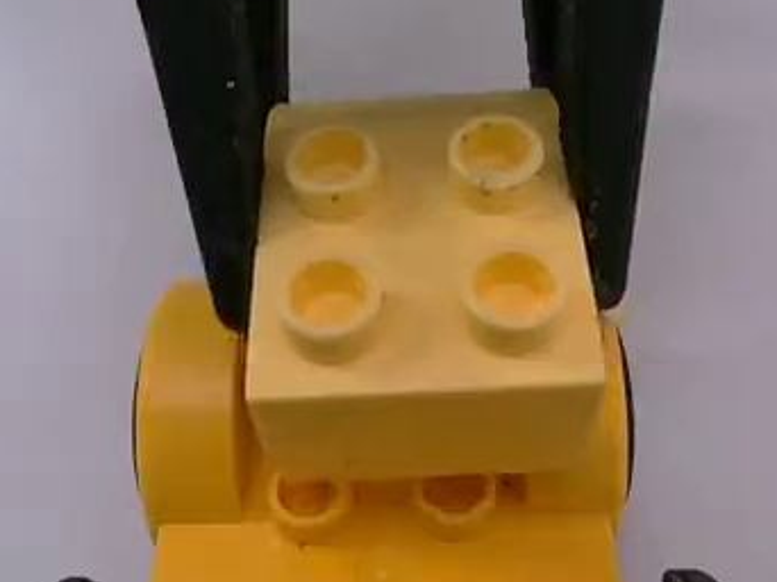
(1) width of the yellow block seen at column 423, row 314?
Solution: About 31mm
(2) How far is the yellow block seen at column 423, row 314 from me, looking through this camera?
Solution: About 81mm
